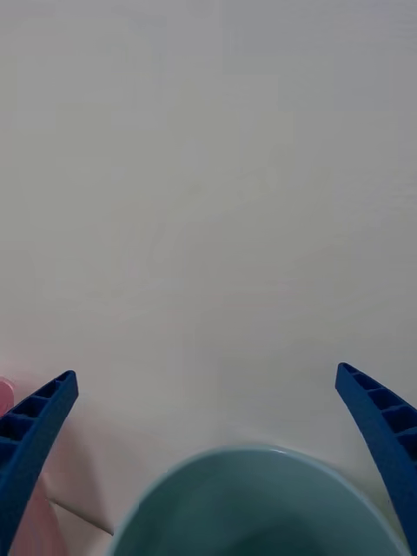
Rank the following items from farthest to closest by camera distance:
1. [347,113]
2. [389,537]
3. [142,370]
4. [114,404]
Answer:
[114,404] > [142,370] > [389,537] > [347,113]

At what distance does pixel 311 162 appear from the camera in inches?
6.90

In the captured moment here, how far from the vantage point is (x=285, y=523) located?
0.26 m

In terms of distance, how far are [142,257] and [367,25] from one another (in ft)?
0.59

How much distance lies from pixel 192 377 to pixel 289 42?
22.3 cm

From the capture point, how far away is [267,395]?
0.791ft

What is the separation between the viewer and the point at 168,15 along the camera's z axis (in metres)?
0.18

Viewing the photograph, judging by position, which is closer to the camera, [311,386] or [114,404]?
[311,386]

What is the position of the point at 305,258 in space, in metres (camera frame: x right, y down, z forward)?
(0.057, -0.013, 0.195)

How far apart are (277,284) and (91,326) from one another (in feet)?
0.57

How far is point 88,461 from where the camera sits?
0.39 metres

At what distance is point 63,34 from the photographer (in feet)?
0.69

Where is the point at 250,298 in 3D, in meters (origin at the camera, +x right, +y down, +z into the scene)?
(0.029, 0.011, 0.219)

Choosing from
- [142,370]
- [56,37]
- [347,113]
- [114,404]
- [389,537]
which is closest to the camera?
[347,113]

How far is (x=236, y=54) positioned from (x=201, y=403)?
237 millimetres

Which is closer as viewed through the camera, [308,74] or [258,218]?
[308,74]

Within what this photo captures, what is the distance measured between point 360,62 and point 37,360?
368 millimetres

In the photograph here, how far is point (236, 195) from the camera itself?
19.9cm

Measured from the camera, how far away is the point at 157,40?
0.19 m

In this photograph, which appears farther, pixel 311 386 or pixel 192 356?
pixel 192 356

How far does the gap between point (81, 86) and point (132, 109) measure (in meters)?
0.04

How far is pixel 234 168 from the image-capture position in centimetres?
19.4

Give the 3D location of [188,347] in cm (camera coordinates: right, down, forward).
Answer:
(-1.3, 5.1, 25.8)
